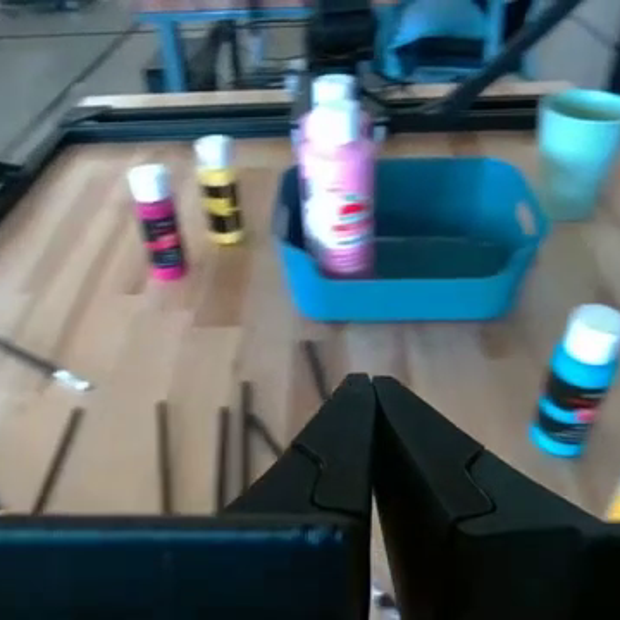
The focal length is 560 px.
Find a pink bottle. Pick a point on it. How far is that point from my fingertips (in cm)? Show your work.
Where the fingertips would meet: pixel (374, 412), depth: about 11.0 cm
Pink bottle: pixel (148, 178), depth: about 44.7 cm
Forward = object depth - fingertip depth = 44.7 - 11.0 = 33.7 cm
Right of the fingertips: about -14.9 cm
Down from the fingertips: about -12.9 cm
Straight-line distance = sqrt(forward^2 + right^2 + down^2) = sqrt(33.7^2 + (-14.9)^2 + (-12.9)^2) = 39.0 cm
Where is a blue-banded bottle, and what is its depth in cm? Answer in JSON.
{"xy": [584, 362], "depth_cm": 29.8}
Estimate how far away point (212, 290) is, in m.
0.49
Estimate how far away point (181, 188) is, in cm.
63.8
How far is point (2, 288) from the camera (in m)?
0.50
